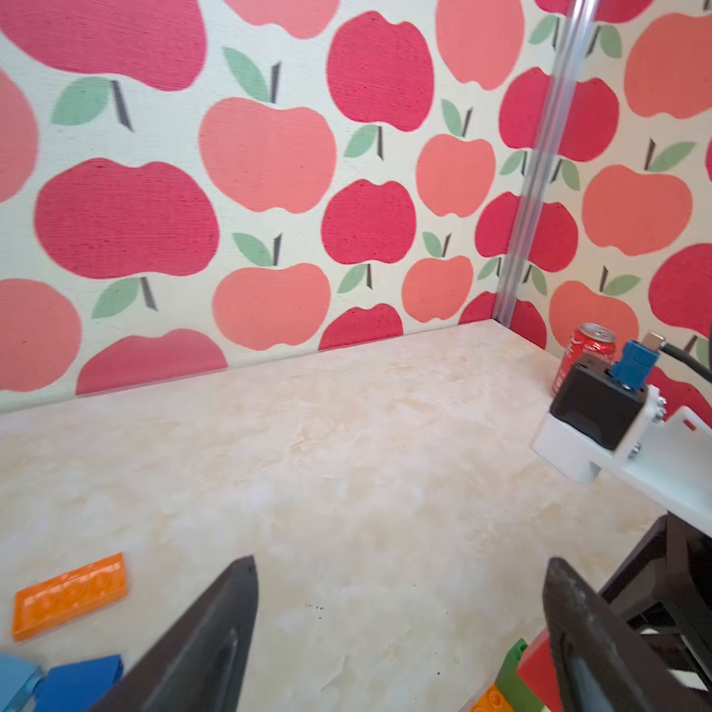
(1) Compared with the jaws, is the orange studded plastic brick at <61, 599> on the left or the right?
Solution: left
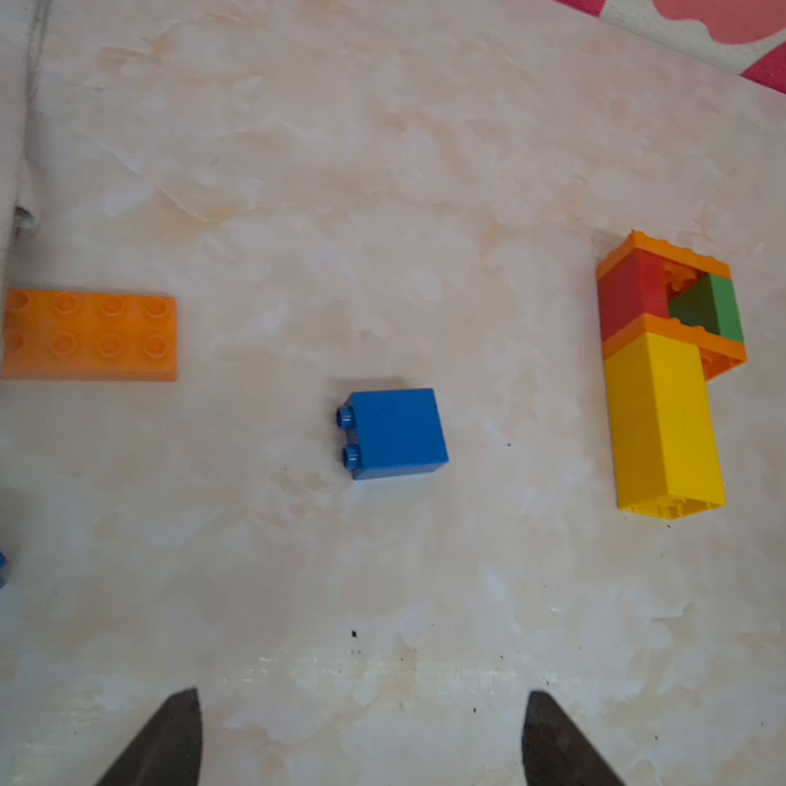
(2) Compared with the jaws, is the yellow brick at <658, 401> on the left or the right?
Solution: right
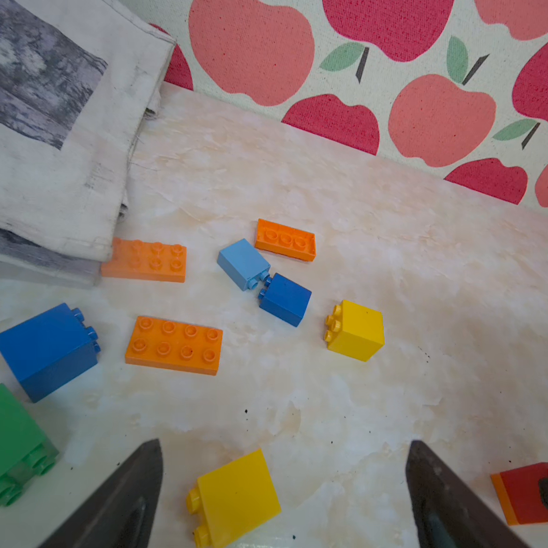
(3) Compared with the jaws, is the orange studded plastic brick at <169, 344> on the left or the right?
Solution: left
